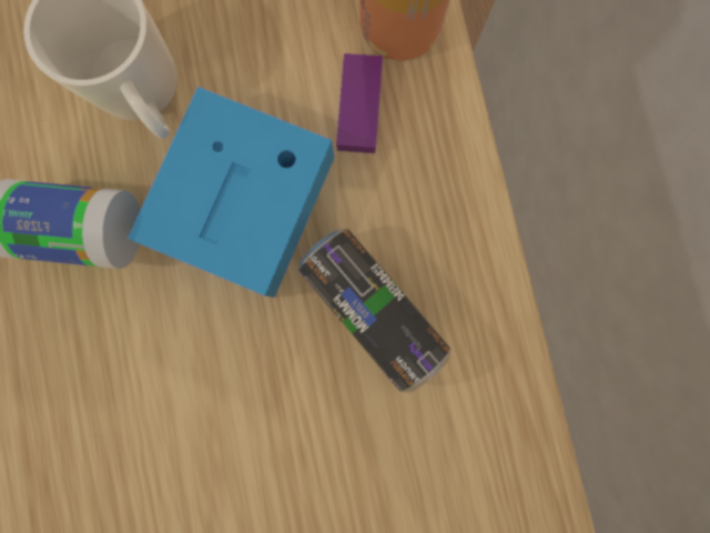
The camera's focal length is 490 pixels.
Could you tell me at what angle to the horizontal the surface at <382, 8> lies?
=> 90°.
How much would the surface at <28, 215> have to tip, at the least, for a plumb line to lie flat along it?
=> 89°.
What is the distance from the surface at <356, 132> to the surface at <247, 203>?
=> 4 in.
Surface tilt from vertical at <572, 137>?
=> 0°.
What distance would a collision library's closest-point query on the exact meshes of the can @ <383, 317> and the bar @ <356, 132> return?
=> 3 in.
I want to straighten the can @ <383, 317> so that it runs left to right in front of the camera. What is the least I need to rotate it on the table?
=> 50°.
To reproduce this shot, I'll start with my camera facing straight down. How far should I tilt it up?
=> 6°.
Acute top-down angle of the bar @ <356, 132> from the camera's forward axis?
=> 9°.
